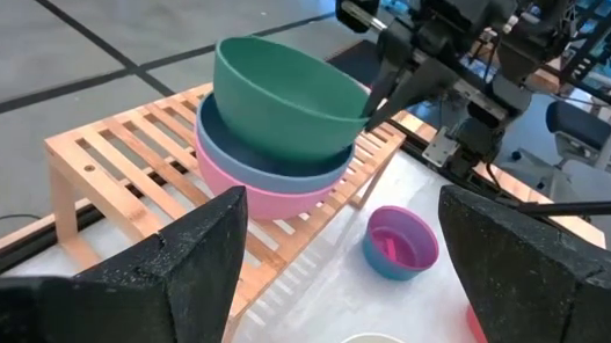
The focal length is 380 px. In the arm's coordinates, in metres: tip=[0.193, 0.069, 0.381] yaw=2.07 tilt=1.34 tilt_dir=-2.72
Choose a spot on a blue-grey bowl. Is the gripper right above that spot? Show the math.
Blue-grey bowl: pixel (269, 162)
Going straight down, the gripper lands: below the image
Error right in the image ≈ -0.003 m
Error up in the image ≈ 0.174 m
Image right, in the arm's axes = (cos(yaw), sin(yaw)) = (cos(2.07), sin(2.07)) = (-0.479, 0.878)
Image up, in the arm's axes = (-sin(yaw), cos(yaw)) = (-0.878, -0.479)
Move = error right × image right + error up × image up = -0.003 × (-0.479, 0.878) + 0.174 × (-0.878, -0.479) = (-0.151, -0.086) m
Target = tip + move = (0.193, 0.069) + (-0.151, -0.086) = (0.042, -0.017) m
Distance to move = √((-0.151)² + (-0.086)²) = 0.174 m
Lined up (within 0.02 m)? 0.174 ≥ 0.02, so no
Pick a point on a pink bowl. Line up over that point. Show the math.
Pink bowl: pixel (273, 195)
Going straight down, the gripper lands: below the image
Error right in the image ≈ 0.007 m
Error up in the image ≈ 0.158 m
Image right, in the arm's axes = (cos(yaw), sin(yaw)) = (cos(2.07), sin(2.07)) = (-0.479, 0.878)
Image up, in the arm's axes = (-sin(yaw), cos(yaw)) = (-0.878, -0.479)
Move = error right × image right + error up × image up = 0.007 × (-0.479, 0.878) + 0.158 × (-0.878, -0.479) = (-0.142, -0.070) m
Target = tip + move = (0.193, 0.069) + (-0.142, -0.070) = (0.051, -0.001) m
Distance to move = √((-0.142)² + (-0.070)²) = 0.158 m
Lined up to begin with (within 0.02 m)? 0.158 ≥ 0.02, so no
